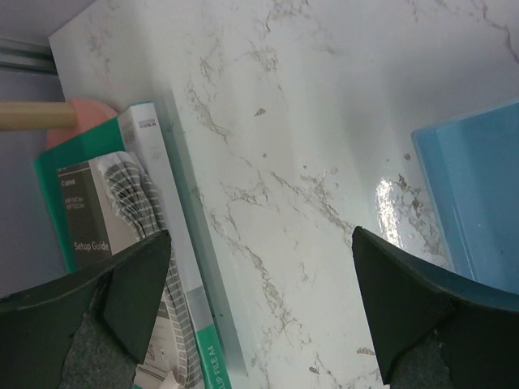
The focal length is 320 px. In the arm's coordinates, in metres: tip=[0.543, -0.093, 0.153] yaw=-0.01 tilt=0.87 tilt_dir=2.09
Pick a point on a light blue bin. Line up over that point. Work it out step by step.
Light blue bin: pixel (478, 203)
Going straight down, the gripper lands at: (342, 196)
Error right in the picture ≈ 0.092 m
Error up in the picture ≈ 0.003 m
Picture right, in the arm's axes = (cos(yaw), sin(yaw)) = (cos(-0.01), sin(-0.01)) = (1.000, -0.010)
Picture up, in the arm's axes = (-sin(yaw), cos(yaw)) = (0.010, 1.000)
Move = error right · picture right + error up · picture up = 0.092 · (1.000, -0.010) + 0.003 · (0.010, 1.000) = (0.092, 0.002) m
Goal = tip + move = (0.543, -0.093) + (0.092, 0.002) = (0.635, -0.091) m
Length of the move = √(0.092² + 0.002²) = 0.092 m
Lined up before moving (within 0.02 m)? 0.092 ≥ 0.02, so no
